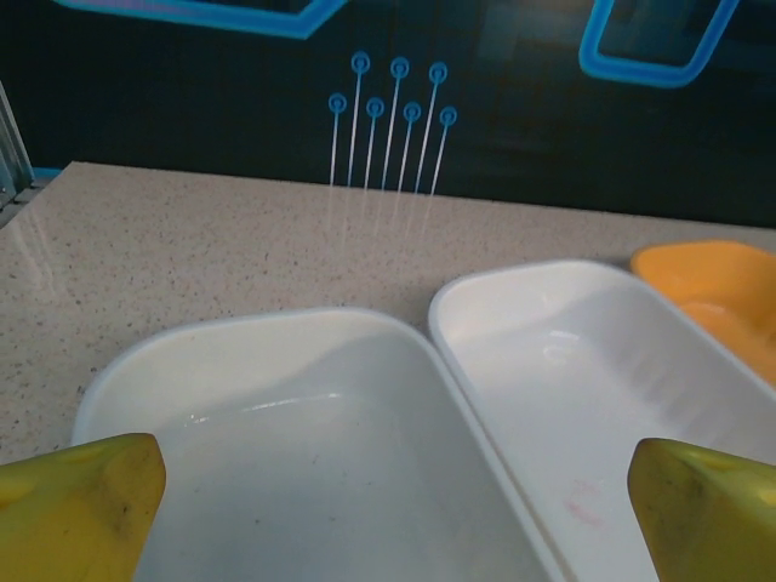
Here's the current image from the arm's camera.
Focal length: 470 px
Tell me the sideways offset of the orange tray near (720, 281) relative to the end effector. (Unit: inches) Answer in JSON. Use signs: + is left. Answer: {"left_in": -10.9}
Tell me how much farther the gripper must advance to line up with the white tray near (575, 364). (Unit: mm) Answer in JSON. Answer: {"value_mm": 209}
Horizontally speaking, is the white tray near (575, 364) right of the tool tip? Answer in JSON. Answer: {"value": true}
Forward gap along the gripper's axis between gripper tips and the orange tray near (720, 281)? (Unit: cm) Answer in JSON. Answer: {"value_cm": 29.6}
